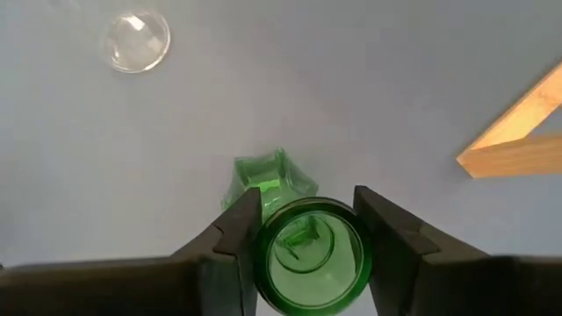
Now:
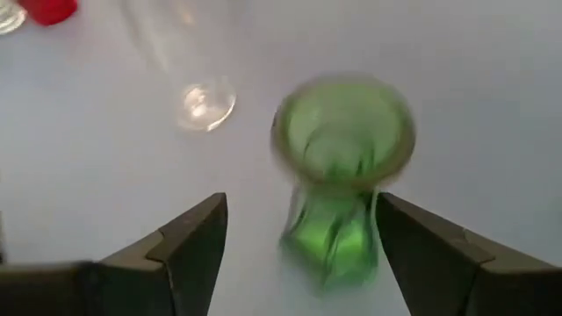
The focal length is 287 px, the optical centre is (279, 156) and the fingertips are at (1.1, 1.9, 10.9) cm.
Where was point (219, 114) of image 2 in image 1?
[154, 54]
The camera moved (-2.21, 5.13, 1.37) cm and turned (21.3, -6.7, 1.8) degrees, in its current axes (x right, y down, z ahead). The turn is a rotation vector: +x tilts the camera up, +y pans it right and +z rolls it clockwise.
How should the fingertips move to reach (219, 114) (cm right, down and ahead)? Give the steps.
In image 1: (154, 54)
Lens distortion: small
Without the rotation = (154, 54) rotated by (-21.3, 6.7, -1.8) degrees = (197, 170)
Parallax in y = 170 - 114 = 56 px
Pixels from centre = 170 - 156 = 14 px
Depth = (focal length · move down - pixels from centre · move ahead) / parallax = (287 · 5.13 - 14 · 1.37) / 56 = (1472.31 - 19.18) / 56 = 1453.13 / 56 = 25.9 cm
Right of the camera = (x - centre x) · depth / focal length = (219 - 279) · 25.9 / 287 = -5.4 cm
Down from the camera = (y - centre y) · depth / focal length = (114 - 156) · 25.9 / 287 = -3.8 cm
Offset = (right, down, depth) - fingertips = (-5.4, -3.8, 25.9) - (1.1, 1.9, 10.9) = (-6.5, -5.7, 15.0) cm
Between the fingers? no
